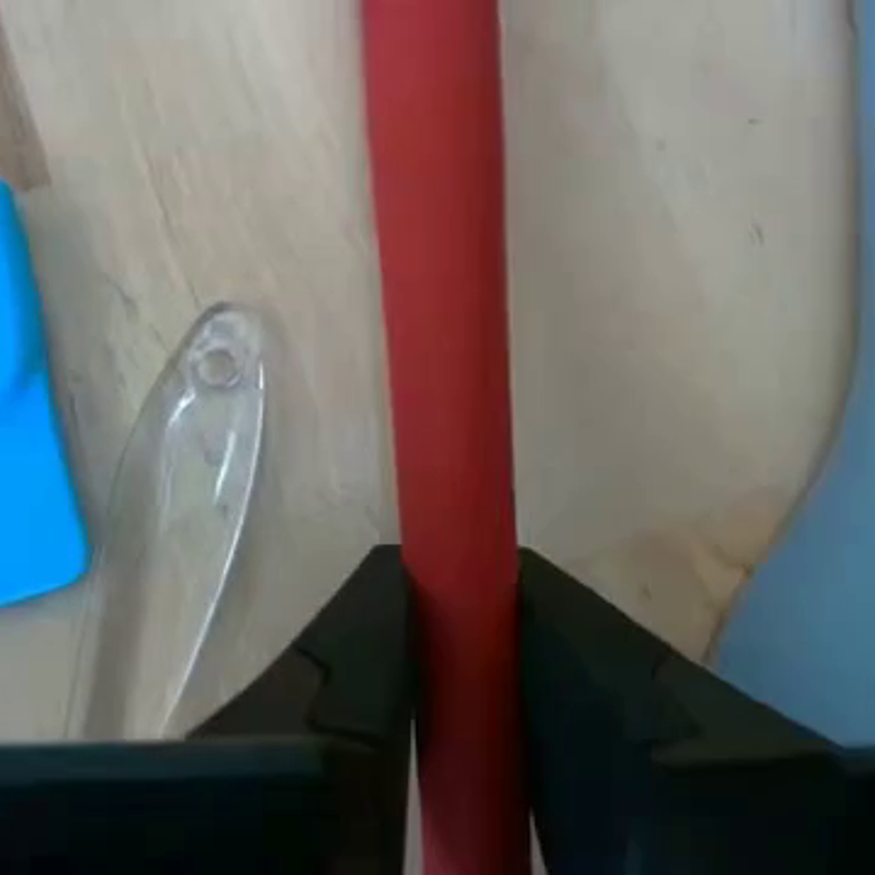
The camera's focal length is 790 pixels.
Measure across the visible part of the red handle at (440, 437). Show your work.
Physical span ≈ 1.3 cm
Opposite edges: (396, 439), (510, 434)
Span in the image = √((510 - 396)² + (439 - 434)²) = 114 px
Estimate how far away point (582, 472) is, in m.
0.107
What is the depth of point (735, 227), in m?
0.113
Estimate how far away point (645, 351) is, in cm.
11.0
